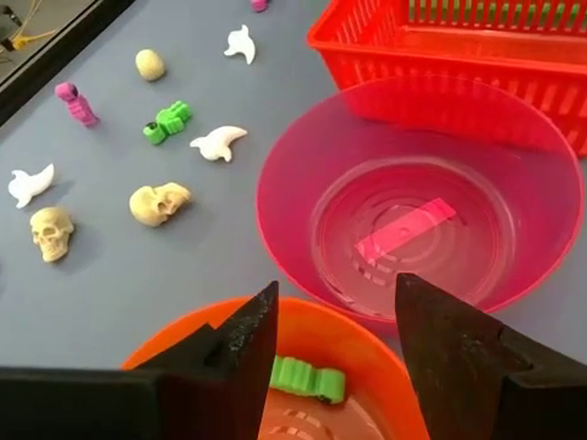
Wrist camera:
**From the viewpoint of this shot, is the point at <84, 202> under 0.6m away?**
yes

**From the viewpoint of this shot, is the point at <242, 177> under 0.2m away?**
no

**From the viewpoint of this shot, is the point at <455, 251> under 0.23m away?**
yes

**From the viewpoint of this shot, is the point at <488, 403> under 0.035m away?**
no

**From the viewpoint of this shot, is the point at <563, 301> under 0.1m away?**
no

